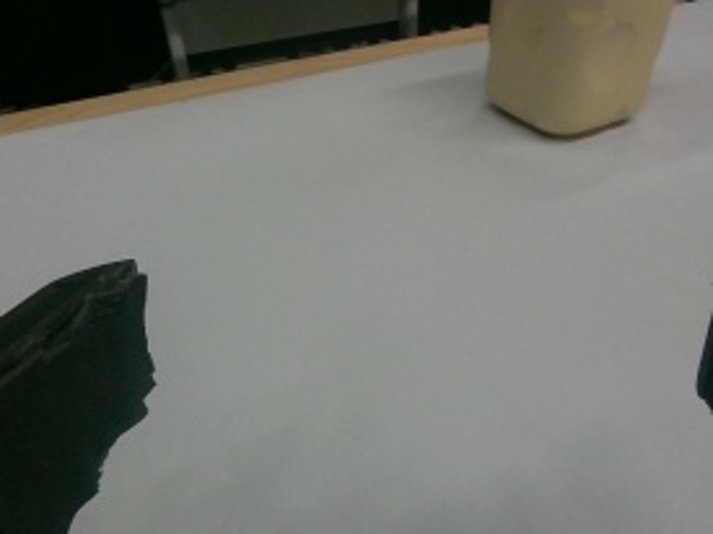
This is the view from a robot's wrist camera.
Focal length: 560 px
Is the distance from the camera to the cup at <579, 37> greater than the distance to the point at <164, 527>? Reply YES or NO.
YES

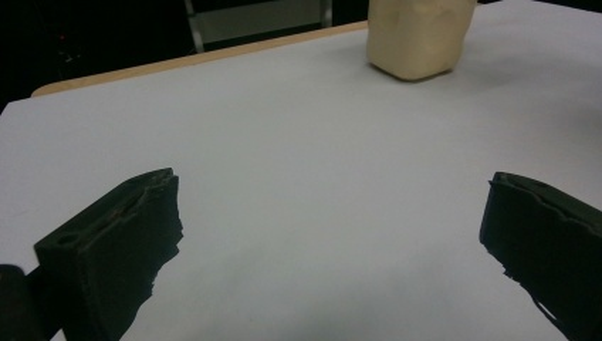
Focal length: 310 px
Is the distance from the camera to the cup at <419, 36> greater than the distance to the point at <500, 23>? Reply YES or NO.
NO

